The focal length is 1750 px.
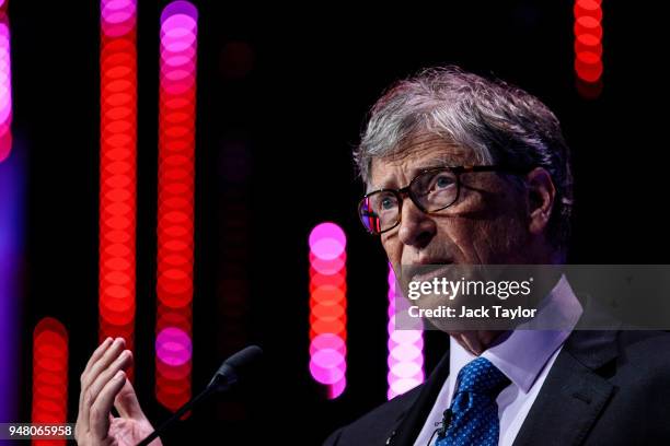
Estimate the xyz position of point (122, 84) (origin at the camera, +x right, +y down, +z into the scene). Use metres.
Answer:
(-0.82, -0.53, 6.72)

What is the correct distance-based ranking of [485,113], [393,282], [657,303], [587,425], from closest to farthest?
1. [587,425]
2. [485,113]
3. [657,303]
4. [393,282]

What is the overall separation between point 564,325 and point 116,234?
3249 mm

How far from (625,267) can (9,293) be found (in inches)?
93.9

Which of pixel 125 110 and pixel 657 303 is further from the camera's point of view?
pixel 125 110

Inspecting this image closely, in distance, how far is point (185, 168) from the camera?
22.3 feet

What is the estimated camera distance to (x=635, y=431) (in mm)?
3123

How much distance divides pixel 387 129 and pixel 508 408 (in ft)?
2.33

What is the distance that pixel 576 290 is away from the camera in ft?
14.5

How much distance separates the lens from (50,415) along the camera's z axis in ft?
21.1

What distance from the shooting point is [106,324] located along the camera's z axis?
21.2 ft

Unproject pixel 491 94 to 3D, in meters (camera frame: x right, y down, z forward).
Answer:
(0.35, -0.29, 3.93)

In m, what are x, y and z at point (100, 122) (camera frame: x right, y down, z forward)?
(-0.89, -0.38, 6.64)

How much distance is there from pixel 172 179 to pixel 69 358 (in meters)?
0.87

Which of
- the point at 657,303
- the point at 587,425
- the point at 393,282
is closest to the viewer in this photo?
the point at 587,425

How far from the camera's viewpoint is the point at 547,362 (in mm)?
3650

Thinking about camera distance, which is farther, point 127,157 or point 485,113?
point 127,157

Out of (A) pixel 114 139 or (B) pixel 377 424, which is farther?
(A) pixel 114 139

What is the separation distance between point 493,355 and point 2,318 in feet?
9.65

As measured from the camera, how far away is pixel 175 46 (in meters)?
6.73

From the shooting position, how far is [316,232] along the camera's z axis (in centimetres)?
679

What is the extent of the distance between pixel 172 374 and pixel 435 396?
103 inches

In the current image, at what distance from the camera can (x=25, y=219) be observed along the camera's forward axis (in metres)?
6.34
